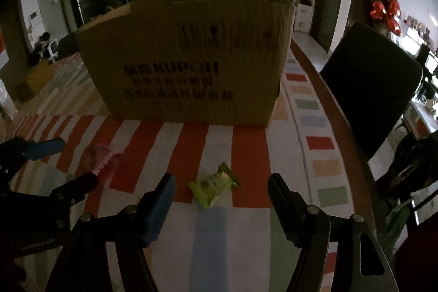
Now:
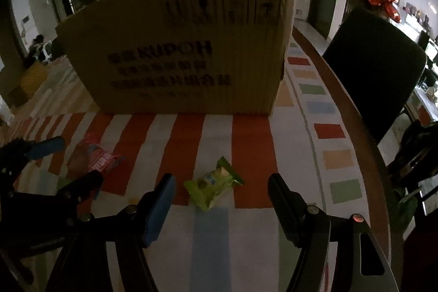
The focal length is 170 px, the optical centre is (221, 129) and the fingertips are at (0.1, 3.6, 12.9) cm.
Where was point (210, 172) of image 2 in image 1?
[212, 175]
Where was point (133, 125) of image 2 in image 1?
[142, 130]
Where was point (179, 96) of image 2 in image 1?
[186, 107]
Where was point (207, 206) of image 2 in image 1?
[209, 204]
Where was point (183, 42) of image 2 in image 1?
[194, 61]
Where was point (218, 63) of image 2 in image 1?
[223, 81]
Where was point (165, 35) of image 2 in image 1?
[179, 55]
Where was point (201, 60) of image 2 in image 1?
[208, 78]
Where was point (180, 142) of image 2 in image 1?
[186, 148]
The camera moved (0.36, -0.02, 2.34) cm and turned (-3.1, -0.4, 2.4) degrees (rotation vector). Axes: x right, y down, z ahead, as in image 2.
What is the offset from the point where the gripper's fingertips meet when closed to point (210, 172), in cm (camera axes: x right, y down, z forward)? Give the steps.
In image 1: (212, 175)
Lens distortion: small
Corrected for the turn = (212, 175) rotated by (3.1, 0.4, -2.4) degrees = (215, 166)
Parallax in y = 166 − 172 = -6 px, too small to triangulate
Depth ≈ 14.1 cm
Right of the camera ≈ -1.0 cm
Down from the camera ≈ 3.7 cm
From the fingertips = (right, down, depth) − fingertips = (-1.0, 3.7, 14.1) − (0.1, 3.6, 12.9) = (-1.1, 0.1, 1.2) cm
Is that point where the fingertips would close? maybe
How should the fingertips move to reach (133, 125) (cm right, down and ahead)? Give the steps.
In image 1: (142, 130)
Lens distortion: too large to triangulate
Depth ≈ 19.3 cm
Right of the camera ≈ -11.1 cm
Down from the camera ≈ -0.6 cm
From the fingertips = (right, down, depth) − fingertips = (-11.1, -0.6, 19.3) − (0.1, 3.6, 12.9) = (-11.2, -4.2, 6.4) cm
Is that point where the fingertips would close? no
